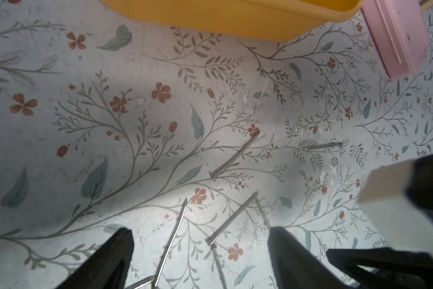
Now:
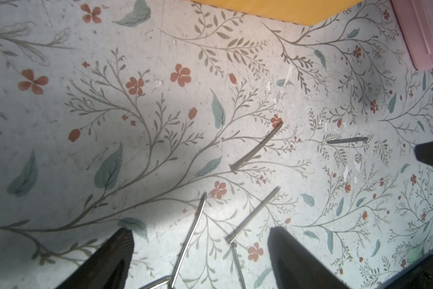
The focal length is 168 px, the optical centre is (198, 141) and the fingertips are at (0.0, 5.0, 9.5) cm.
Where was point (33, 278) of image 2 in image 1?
[25, 281]
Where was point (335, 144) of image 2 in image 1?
[312, 150]
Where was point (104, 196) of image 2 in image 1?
[90, 205]
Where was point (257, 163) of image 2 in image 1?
[235, 170]
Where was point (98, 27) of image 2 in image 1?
[83, 52]
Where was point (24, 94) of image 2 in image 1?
[15, 116]
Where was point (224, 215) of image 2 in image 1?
[204, 219]
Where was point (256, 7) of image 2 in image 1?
[232, 28]
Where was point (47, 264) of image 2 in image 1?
[38, 268]
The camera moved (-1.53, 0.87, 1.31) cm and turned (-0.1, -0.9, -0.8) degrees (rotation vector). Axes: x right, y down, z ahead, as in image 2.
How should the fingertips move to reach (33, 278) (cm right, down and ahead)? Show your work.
In image 1: (25, 281)
Lens distortion: small
With the camera's turn undone = (25, 281) rotated by (0.1, 0.9, 0.8) degrees = (29, 276)
Parallax in x = 29 − 33 = -4 px, too small to triangulate
Depth ≈ 10.2 cm
Right of the camera ≈ -10.1 cm
Down from the camera ≈ 7.8 cm
From the fingertips = (right, down, depth) − fingertips = (-10.1, 7.8, 10.2) − (0.0, 5.0, 9.5) = (-10.1, 2.8, 0.7) cm
Between the fingers? no
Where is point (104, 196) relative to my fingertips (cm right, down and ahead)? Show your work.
In image 1: (90, 205)
Lens distortion: small
With the camera's turn undone = (90, 205) rotated by (0.1, 0.9, 0.8) degrees = (93, 203)
Parallax in x = 93 − 104 = -11 px
Pixels from centre = 93 − 198 = -105 px
Depth = (focal length × move right − pixels from centre × move ahead) / parallax = (168 × (-1.53) − (-105) × 1.31) / (-11) = (-257.04 − (-137.55)) / (-11) = -119.49 / (-11) = 10.9 cm
Right of the camera ≈ -6.2 cm
Down from the camera ≈ 3.3 cm
From the fingertips = (right, down, depth) − fingertips = (-6.2, 3.3, 10.9) − (0.0, 5.0, 9.5) = (-6.2, -1.7, 1.4) cm
Between the fingers? no
